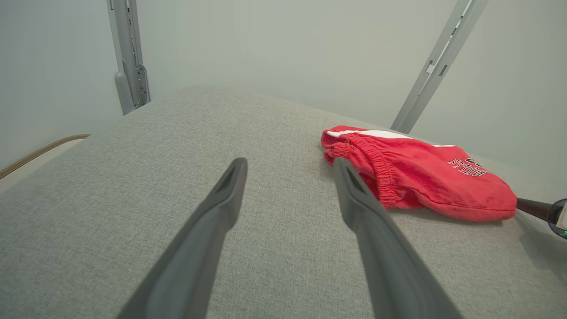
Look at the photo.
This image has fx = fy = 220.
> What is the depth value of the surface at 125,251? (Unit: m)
Somewhere near 0.176 m.
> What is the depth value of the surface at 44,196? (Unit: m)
Somewhere near 0.199 m.
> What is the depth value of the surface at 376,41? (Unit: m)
Somewhere near 0.644 m.
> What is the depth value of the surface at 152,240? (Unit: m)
Somewhere near 0.186 m.
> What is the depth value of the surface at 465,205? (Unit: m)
Somewhere near 0.243 m.
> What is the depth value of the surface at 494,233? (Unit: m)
Somewhere near 0.262 m.
